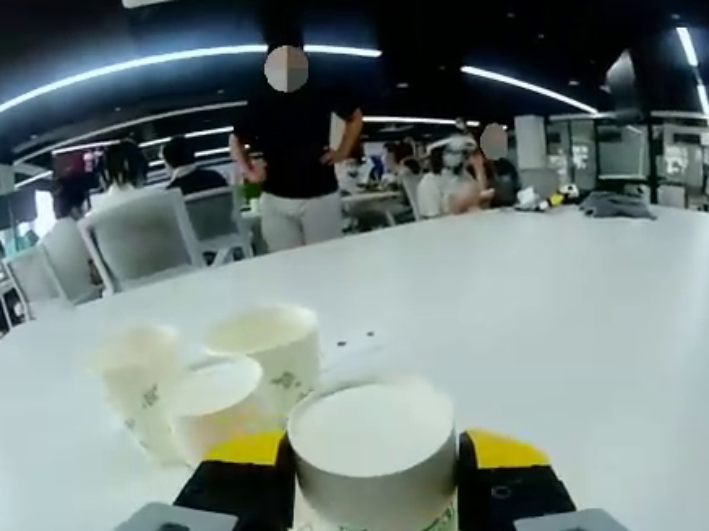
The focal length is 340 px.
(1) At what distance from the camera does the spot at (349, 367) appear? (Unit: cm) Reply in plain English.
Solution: 30.6 cm.
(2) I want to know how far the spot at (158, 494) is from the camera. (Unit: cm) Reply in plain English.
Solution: That's 16.1 cm.
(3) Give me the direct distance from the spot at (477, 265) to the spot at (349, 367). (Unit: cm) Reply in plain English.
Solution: 34.4 cm
